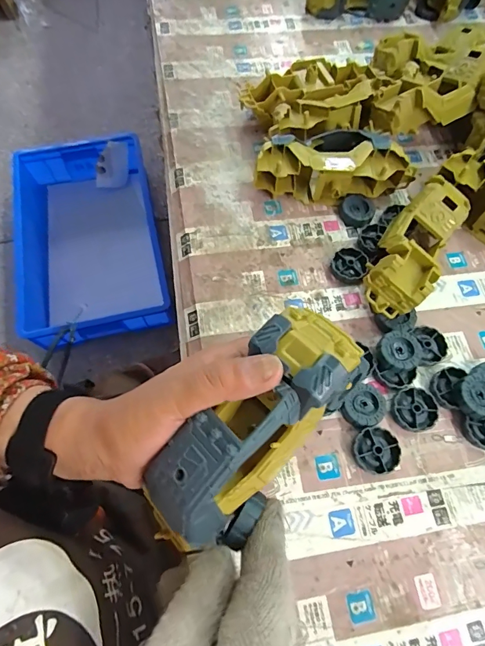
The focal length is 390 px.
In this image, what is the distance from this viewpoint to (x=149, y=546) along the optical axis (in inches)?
13.14

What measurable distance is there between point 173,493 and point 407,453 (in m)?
0.226

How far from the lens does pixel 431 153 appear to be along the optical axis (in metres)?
0.501

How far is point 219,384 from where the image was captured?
0.686 ft

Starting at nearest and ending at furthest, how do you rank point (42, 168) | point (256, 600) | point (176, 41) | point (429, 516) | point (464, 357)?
point (256, 600) → point (429, 516) → point (464, 357) → point (176, 41) → point (42, 168)

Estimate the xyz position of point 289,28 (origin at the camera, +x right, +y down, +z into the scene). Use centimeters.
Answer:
(7.3, -45.4, 60.3)

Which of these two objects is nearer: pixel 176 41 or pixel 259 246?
pixel 259 246

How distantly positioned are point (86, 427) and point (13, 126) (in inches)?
63.19

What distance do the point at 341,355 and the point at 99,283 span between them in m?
1.212

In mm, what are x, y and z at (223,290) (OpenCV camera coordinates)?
(-20, -34, 411)

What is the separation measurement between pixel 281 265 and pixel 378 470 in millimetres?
221

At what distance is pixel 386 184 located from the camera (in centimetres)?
44.5

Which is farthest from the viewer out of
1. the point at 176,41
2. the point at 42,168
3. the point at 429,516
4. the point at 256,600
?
the point at 42,168

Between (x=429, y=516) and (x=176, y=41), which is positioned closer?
(x=429, y=516)

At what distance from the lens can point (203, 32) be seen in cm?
58.6

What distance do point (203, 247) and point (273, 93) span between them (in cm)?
21.3

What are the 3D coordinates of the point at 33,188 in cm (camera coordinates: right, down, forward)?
(-69.8, -44.8, 130.7)

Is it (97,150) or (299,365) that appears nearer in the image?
(299,365)

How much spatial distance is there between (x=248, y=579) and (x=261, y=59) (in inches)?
24.91

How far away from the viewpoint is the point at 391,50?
0.504 meters

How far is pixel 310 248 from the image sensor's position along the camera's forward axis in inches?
17.12

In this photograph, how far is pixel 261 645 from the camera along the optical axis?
0.622 ft

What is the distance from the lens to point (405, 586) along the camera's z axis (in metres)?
0.311
